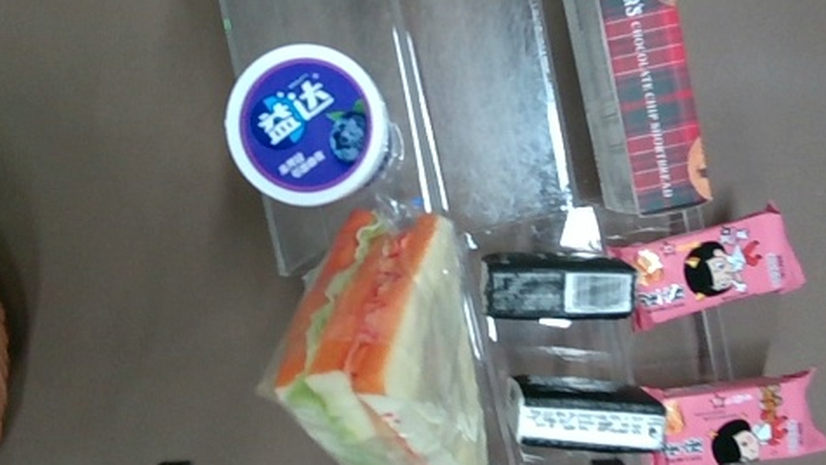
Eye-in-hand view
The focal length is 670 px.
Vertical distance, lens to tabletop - 47 cm
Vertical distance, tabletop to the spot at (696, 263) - 7 cm
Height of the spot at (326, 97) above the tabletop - 23 cm
